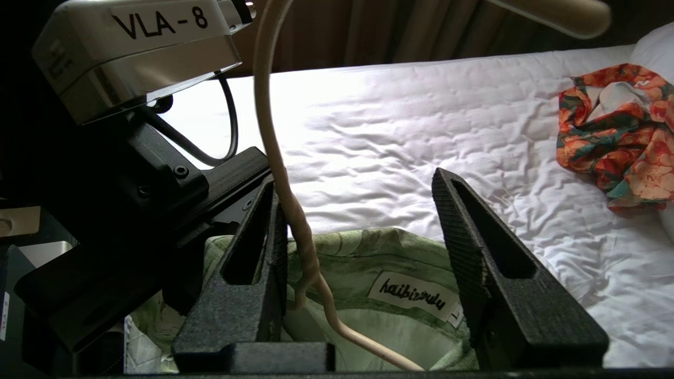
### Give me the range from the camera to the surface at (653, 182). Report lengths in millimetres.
Depth: 669 millimetres.

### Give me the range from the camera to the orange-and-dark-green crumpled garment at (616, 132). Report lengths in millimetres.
Depth: 719 millimetres.

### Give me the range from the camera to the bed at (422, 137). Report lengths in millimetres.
Depth: 784 millimetres.

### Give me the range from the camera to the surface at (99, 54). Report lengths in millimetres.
Depth: 83 millimetres.

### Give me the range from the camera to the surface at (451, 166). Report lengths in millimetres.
Depth: 756 millimetres.

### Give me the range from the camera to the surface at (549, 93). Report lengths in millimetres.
Depth: 906 millimetres.

